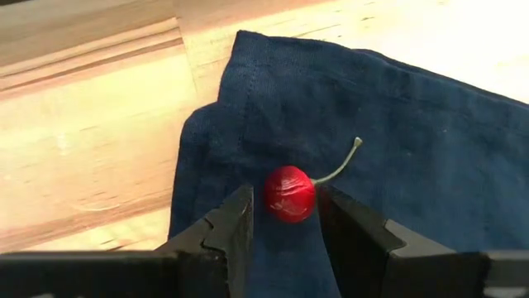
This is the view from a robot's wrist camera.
side-to-side offset of the stem at (347, 161) from fingertips
Report lengths in mm.
Answer: Right 27 millimetres
Horizontal and vertical move so the jaws point at the red cherry at (289, 192) in mm?
Answer: Left 1 millimetre, up 3 millimetres
Please report the distance between the lens and the red cherry at (289, 192). Report lengths in mm.
Answer: Approximately 107 millimetres
